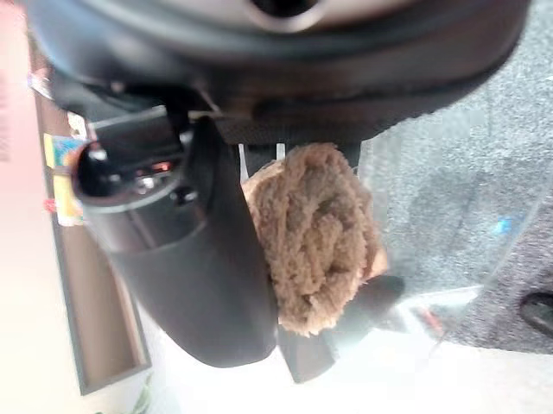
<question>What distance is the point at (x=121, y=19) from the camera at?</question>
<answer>About 3.8 centimetres</answer>
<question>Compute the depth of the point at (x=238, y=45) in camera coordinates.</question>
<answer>About 4.1 centimetres</answer>
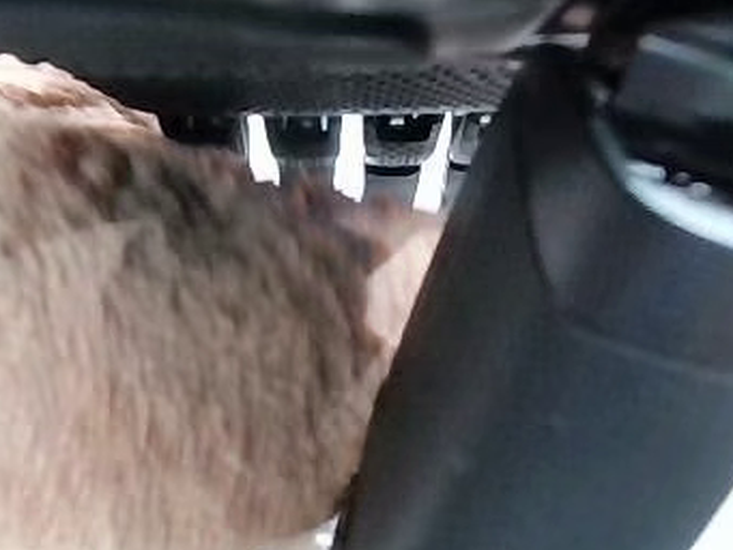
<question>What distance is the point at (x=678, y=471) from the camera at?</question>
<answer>About 7.4 centimetres</answer>
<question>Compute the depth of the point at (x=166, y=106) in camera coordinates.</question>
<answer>About 7.8 centimetres</answer>
